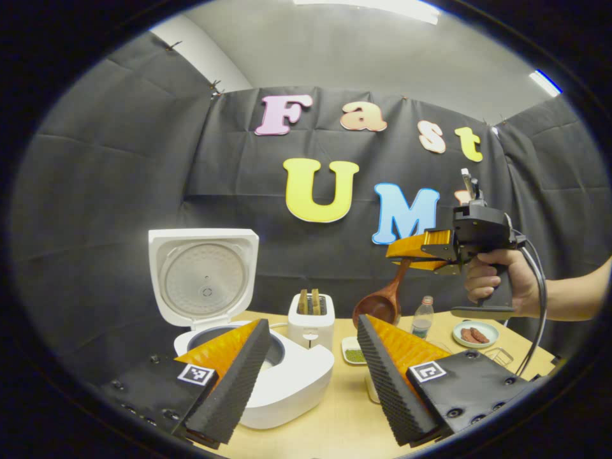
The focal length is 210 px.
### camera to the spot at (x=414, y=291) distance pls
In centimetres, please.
The camera is 86.8 centimetres from the spot at (x=414, y=291).

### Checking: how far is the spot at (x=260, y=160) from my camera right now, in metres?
0.942 metres, roughly.

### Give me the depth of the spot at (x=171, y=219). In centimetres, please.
Looks like 82.0 centimetres.

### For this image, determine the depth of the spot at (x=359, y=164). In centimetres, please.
Maybe 92.2 centimetres.

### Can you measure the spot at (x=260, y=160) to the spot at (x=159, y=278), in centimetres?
About 80.4 centimetres.

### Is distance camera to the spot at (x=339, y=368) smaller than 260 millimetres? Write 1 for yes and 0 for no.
0

